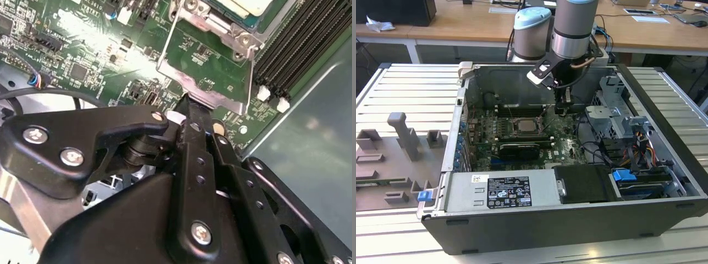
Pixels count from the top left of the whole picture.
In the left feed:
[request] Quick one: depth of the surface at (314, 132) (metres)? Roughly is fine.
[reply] 0.22 m
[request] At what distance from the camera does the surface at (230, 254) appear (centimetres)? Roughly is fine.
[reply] 7 cm
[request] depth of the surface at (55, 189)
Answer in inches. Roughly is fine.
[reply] 3 in
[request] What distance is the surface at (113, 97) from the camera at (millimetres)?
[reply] 210 mm
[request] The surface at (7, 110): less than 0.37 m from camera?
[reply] yes
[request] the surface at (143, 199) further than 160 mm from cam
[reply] no
